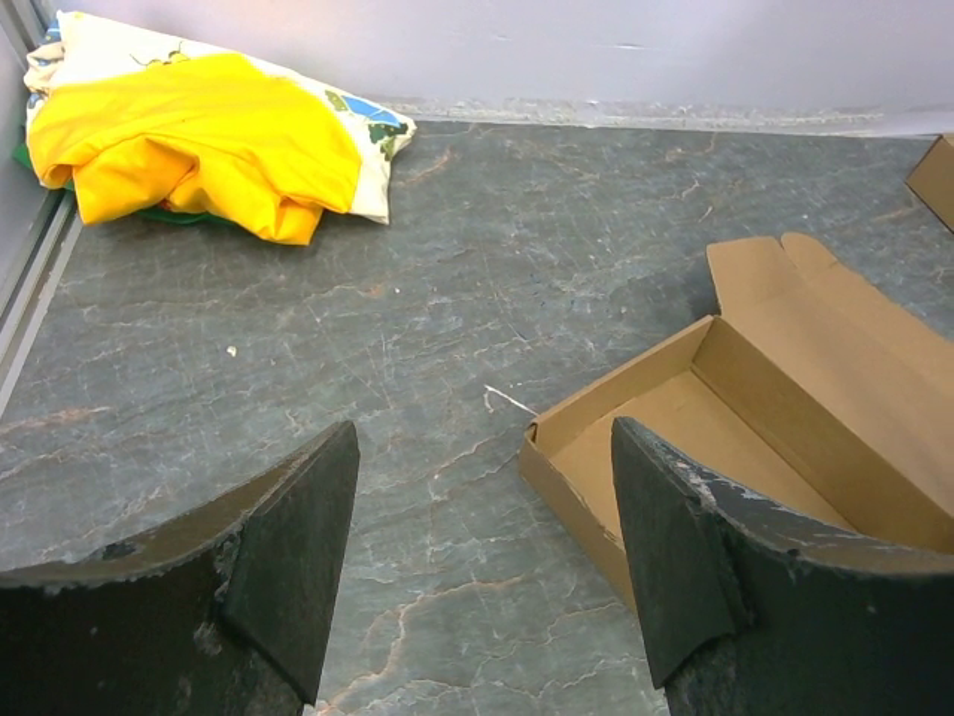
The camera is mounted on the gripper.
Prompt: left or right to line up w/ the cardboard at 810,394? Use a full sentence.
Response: Relative to the gripper, the cardboard at 810,394 is on the right.

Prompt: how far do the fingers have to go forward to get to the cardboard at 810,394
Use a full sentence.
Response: Counting only the direction the gripper points, the cardboard at 810,394 is ahead of the jaw tips by 160 millimetres.

